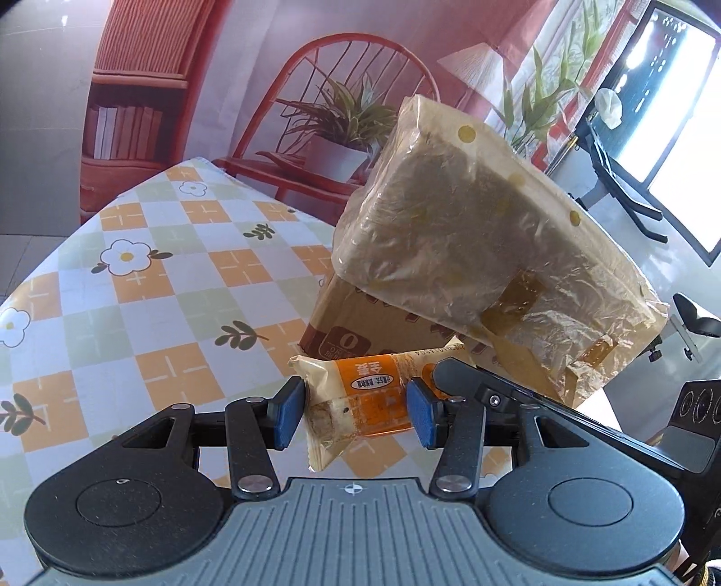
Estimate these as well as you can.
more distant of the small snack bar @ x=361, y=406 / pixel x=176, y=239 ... Pixel x=176, y=239.
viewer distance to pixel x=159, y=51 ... 35.6 cm.
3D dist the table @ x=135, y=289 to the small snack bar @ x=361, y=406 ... 23.7 cm.
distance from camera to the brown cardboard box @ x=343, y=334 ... 27.3 cm.
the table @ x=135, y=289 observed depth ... 25.8 cm.
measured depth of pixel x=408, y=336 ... 26.3 cm.
